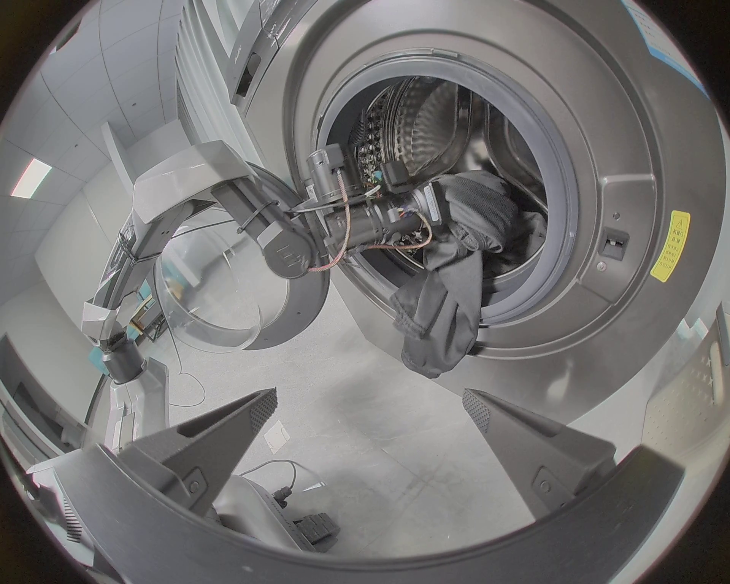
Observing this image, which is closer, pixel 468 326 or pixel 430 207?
pixel 430 207

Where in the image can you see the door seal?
[562,209]

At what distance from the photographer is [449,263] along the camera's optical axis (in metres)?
0.250

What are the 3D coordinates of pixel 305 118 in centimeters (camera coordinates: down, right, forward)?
(-23.0, -8.0, 20.2)

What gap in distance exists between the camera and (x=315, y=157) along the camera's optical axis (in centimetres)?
17.9

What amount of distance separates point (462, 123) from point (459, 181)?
0.222m

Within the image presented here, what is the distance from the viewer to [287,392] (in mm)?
648

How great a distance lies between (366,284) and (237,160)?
1.026ft

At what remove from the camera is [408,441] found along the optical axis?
1.348 ft

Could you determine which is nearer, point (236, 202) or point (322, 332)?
point (236, 202)

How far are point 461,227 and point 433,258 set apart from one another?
0.187ft

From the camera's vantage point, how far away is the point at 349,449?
0.438 meters

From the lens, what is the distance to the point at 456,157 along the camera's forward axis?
344 mm

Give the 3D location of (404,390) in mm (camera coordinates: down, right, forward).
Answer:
(284, 111, 521)

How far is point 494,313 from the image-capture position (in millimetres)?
214

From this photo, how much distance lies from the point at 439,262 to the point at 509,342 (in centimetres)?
14.3

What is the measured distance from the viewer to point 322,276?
0.382 meters

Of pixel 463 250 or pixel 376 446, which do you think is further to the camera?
pixel 376 446
